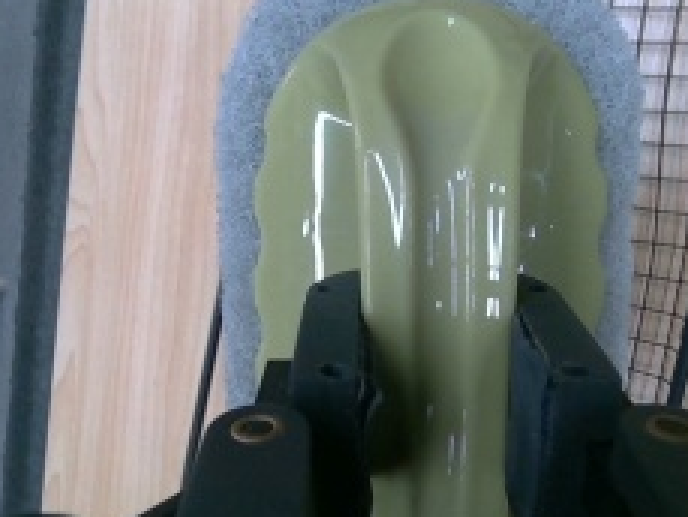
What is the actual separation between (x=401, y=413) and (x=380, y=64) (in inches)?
1.85

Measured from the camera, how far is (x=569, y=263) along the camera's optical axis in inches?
4.50

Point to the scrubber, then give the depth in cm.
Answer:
(431,154), 8.7 cm

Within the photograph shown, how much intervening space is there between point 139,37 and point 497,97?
346mm

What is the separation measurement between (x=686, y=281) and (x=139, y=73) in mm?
308

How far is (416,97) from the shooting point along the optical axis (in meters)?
0.09

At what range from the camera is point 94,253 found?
1.336ft

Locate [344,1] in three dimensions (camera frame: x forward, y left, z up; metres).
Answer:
(0.103, 0.000, 0.040)

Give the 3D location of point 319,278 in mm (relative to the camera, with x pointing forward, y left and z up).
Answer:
(106, 4, -3)

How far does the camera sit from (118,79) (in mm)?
393

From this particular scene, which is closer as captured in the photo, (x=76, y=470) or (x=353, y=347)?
(x=353, y=347)

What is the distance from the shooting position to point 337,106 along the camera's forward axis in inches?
3.76

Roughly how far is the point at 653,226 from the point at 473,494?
0.21 metres

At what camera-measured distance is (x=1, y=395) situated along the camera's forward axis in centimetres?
136.8

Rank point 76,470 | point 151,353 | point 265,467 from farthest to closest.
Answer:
1. point 76,470
2. point 151,353
3. point 265,467

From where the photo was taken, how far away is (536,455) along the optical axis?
0.08 m

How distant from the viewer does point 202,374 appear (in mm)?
370

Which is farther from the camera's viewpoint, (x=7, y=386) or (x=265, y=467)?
(x=7, y=386)
